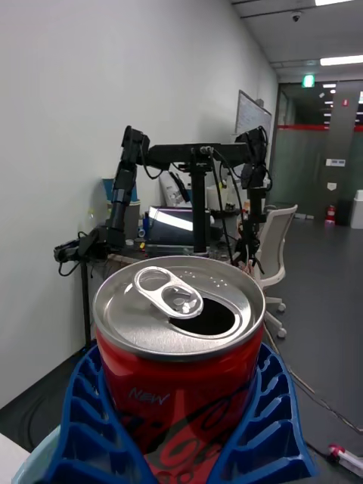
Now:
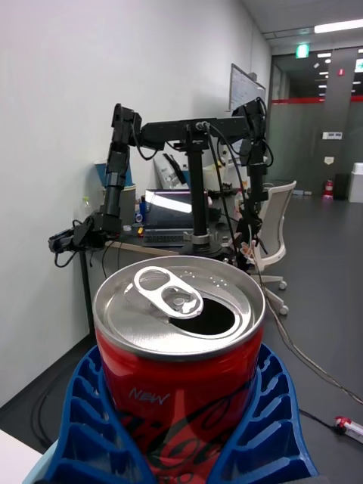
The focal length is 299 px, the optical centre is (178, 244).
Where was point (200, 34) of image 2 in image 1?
[210, 61]
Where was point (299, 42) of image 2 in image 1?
[306, 73]
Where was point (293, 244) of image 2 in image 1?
[294, 267]
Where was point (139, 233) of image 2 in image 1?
[141, 248]
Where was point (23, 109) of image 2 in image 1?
[37, 124]
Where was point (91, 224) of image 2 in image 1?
[96, 237]
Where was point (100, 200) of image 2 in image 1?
[105, 214]
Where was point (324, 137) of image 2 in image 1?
[328, 163]
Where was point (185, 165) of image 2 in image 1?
[189, 184]
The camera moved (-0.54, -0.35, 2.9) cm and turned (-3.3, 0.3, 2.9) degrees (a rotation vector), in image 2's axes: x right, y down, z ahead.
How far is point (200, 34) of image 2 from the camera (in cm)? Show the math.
In image 1: (210, 61)
Lens distortion: too large to triangulate
Depth by eye ≈ 279.5 cm
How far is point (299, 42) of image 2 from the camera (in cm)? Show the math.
In image 1: (306, 73)
Lens distortion: too large to triangulate
Depth by eye ≈ 522.9 cm
